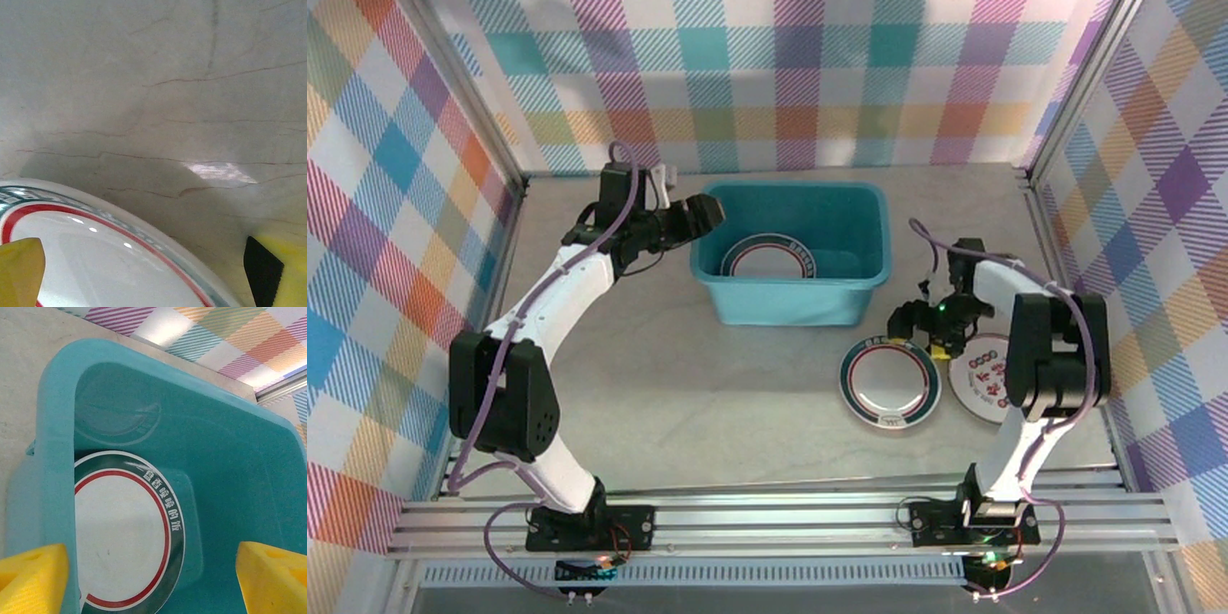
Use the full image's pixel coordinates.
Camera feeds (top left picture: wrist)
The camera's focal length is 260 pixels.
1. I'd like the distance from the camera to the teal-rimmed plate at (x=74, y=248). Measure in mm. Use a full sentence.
Looking through the camera, the teal-rimmed plate at (x=74, y=248) is about 137 mm away.
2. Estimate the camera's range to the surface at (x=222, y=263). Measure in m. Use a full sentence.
The surface at (x=222, y=263) has a depth from the camera of 0.103 m.
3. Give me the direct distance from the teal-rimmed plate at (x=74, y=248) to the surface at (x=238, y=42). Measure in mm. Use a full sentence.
The real-world distance between the teal-rimmed plate at (x=74, y=248) and the surface at (x=238, y=42) is approximately 124 mm.
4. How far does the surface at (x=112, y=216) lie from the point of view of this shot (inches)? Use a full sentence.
From where the picture was taken, the surface at (x=112, y=216) is about 4.5 in away.
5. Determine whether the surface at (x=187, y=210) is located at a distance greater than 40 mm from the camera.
yes
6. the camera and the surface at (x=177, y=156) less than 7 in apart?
yes
